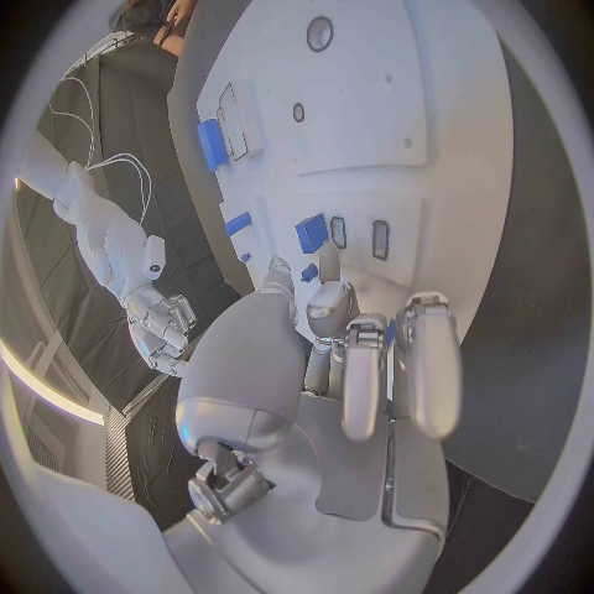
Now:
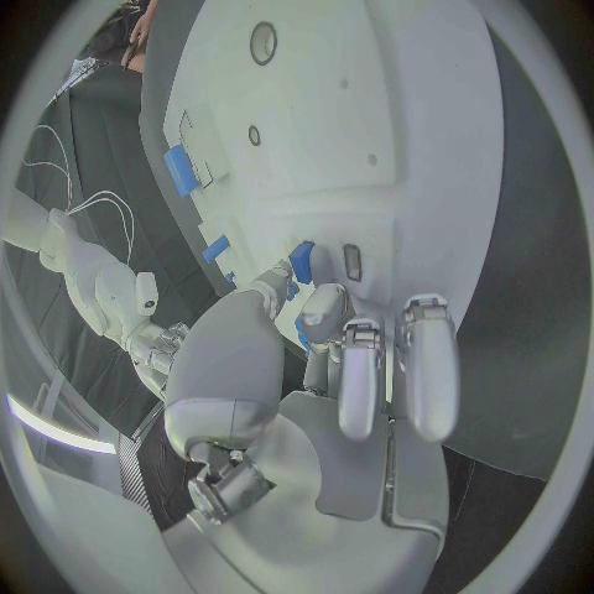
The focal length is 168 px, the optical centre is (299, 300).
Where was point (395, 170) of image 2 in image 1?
[426, 154]
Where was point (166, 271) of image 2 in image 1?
[176, 253]
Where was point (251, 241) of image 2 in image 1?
[275, 220]
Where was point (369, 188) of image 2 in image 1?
[401, 170]
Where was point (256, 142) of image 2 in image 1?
[300, 119]
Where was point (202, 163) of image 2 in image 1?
[238, 135]
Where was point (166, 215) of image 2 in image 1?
[183, 198]
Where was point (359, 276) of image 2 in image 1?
[385, 254]
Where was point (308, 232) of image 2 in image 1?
[338, 209]
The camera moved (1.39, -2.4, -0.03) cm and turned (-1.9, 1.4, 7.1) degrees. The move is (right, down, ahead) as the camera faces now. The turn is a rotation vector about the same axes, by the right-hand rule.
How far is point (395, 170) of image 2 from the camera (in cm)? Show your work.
Same point in image 1: (426, 154)
Lens distortion: too large to triangulate
Depth by eye ≈ 6.0 cm
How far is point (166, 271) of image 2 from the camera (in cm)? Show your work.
Same point in image 1: (176, 253)
Lens distortion: too large to triangulate
Depth by eye ≈ 82.5 cm
